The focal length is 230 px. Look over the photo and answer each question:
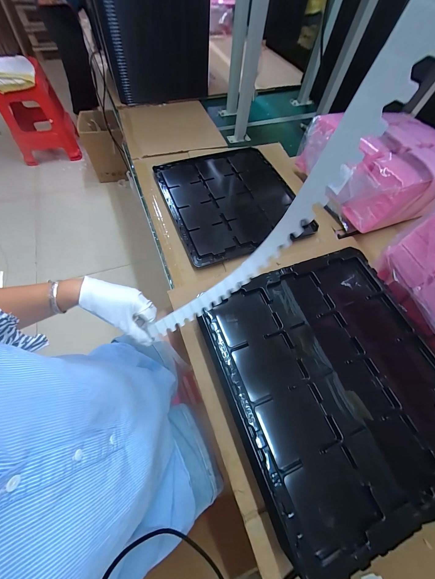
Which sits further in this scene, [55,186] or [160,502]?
[55,186]

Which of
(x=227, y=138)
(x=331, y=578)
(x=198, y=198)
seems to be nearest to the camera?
(x=331, y=578)

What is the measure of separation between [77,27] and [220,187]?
55.41 inches

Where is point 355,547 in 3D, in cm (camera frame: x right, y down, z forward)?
(15.4, 29.1, 25.5)

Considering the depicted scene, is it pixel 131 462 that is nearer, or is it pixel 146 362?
pixel 131 462

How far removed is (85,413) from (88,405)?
0.011m

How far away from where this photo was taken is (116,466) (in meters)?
0.265

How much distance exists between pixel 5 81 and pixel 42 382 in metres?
1.868

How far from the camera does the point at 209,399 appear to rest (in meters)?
0.390

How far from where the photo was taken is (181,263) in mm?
529

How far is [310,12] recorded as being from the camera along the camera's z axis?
44.71 inches

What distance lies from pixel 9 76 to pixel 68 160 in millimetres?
480

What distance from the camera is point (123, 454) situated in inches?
11.30

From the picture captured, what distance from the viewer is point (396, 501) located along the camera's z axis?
28.2 centimetres

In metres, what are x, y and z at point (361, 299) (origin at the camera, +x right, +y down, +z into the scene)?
(0.335, 0.024, 0.537)

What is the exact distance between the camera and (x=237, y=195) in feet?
1.989

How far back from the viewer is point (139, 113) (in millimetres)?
819

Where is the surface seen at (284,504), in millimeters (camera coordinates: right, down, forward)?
(78, 255, 266)

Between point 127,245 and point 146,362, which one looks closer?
point 146,362

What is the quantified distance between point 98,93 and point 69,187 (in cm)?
63.5

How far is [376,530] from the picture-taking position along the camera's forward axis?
0.866 ft

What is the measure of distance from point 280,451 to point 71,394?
280 mm

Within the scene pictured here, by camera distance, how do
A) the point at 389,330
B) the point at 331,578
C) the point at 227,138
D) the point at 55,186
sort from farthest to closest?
the point at 55,186 → the point at 227,138 → the point at 389,330 → the point at 331,578
